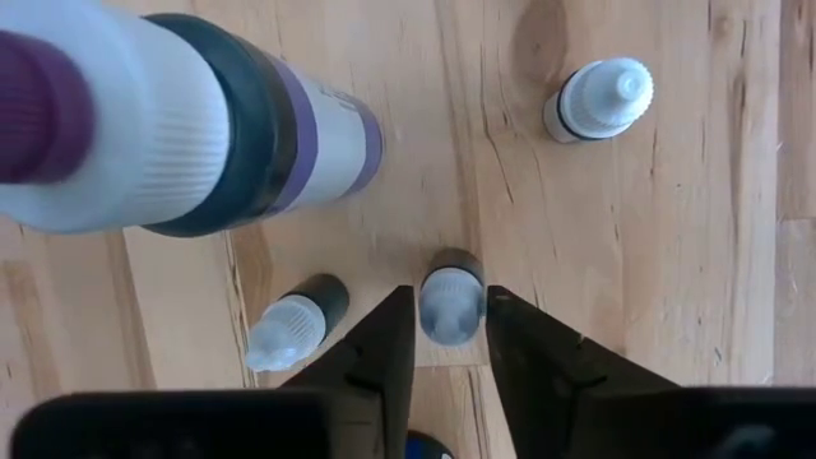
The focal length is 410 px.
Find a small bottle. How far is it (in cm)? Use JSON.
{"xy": [602, 101], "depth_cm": 8.6}
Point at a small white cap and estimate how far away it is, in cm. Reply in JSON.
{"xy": [451, 295], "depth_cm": 10.4}
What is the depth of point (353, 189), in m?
0.12
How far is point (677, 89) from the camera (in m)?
0.12
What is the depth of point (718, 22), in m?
0.12
